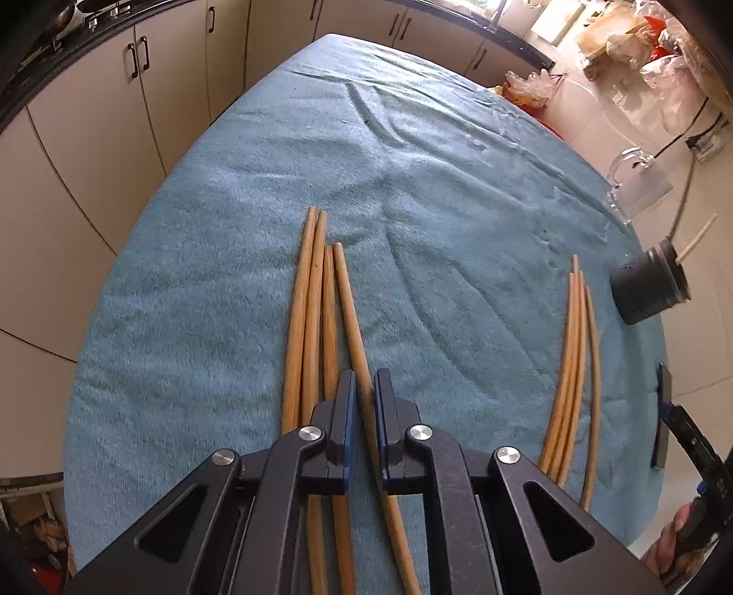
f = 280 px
Looking at this photo, is point (171, 438) or point (219, 286) farther from where the picture was taken? Reply in plain English.
Answer: Comparing point (171, 438) with point (219, 286), the object at greater depth is point (219, 286).
Looking at this photo, is point (520, 335) or point (569, 173) farther from where the picture was taken? Reply in plain English.
Answer: Comparing point (520, 335) with point (569, 173), the object at greater depth is point (569, 173).
Looking at this photo, is point (342, 508) or point (542, 441) farther from where the picture was taken? Reply in plain English.
Answer: Comparing point (342, 508) with point (542, 441), the object at greater depth is point (542, 441).
How far does the camera sit from point (166, 103)? Reply in plain English.
Answer: Point (166, 103) has a depth from the camera of 61.2 centimeters.
